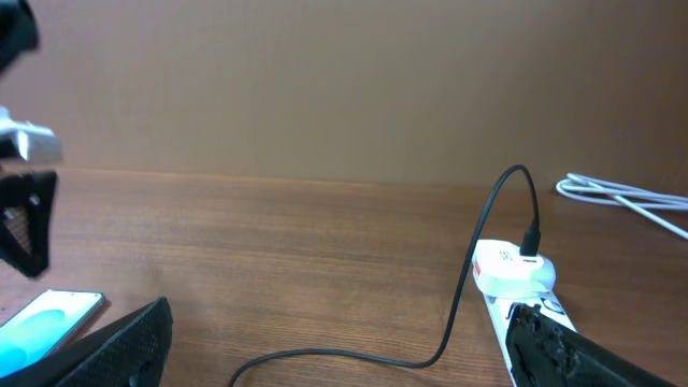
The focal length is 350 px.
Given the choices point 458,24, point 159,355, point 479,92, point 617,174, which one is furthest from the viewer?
point 617,174

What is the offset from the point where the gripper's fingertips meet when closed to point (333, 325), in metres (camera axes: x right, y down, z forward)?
(-0.006, 0.092, 0.237)

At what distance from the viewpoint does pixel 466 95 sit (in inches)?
22.04

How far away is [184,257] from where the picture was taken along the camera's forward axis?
0.426 m

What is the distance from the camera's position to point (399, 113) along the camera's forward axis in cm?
58.3

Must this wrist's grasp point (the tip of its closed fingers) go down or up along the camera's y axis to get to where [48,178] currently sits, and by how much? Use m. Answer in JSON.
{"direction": "up", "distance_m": 0.045}

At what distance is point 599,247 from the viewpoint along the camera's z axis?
1.493 feet

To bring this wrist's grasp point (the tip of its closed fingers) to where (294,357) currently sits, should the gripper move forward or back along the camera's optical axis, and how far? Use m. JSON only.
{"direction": "forward", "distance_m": 0.205}

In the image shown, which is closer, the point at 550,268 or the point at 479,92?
the point at 550,268

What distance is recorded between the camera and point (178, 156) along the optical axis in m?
0.658

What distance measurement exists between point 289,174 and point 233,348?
0.385 m

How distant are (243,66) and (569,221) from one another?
22.23 inches

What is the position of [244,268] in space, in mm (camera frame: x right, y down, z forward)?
(-113, 89, 410)

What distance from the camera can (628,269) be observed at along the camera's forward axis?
1.356ft

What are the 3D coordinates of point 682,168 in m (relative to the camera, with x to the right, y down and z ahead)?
(0.570, -0.041, 0.577)

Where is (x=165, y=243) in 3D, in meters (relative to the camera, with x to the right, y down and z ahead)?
(-0.230, 0.067, 0.455)

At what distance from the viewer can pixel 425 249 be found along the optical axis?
448mm

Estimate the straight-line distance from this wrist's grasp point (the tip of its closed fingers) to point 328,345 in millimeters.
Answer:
240

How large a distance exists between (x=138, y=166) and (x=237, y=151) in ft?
0.686

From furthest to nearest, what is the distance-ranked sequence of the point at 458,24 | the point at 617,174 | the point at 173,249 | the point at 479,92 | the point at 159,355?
1. the point at 617,174
2. the point at 479,92
3. the point at 458,24
4. the point at 173,249
5. the point at 159,355

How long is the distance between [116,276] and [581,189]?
0.689 m

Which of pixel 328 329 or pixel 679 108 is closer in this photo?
pixel 328 329

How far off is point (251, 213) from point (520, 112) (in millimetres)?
460

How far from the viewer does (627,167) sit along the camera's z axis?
58.5cm

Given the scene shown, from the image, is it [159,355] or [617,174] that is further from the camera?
[617,174]

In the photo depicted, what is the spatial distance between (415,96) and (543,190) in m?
0.286

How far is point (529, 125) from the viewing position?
22.48 inches
